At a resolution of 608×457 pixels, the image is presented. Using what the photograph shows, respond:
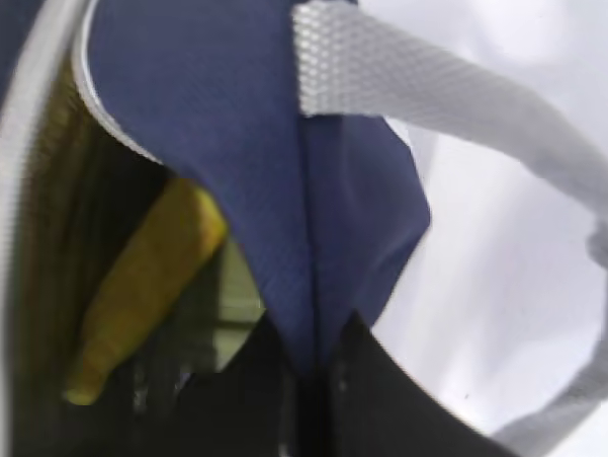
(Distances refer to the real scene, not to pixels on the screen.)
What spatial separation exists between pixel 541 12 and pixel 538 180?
0.337 ft

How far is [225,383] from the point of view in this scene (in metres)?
0.077

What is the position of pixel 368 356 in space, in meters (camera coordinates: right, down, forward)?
(0.011, 0.021, 0.085)

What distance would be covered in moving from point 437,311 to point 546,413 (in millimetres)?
88

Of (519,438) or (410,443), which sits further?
(519,438)

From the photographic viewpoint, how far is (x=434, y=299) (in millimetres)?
324

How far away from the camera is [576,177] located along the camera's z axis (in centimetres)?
30.0

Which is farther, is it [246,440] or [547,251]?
[547,251]

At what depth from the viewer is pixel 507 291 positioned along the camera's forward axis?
31.4 cm

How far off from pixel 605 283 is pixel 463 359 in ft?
0.316

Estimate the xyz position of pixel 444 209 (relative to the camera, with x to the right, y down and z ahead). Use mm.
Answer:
(91, -12, 319)

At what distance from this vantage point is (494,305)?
0.316 m

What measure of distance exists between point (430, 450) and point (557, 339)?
0.289m

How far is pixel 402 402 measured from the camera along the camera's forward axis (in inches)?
2.82

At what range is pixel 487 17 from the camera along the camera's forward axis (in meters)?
0.307

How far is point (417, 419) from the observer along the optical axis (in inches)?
2.65
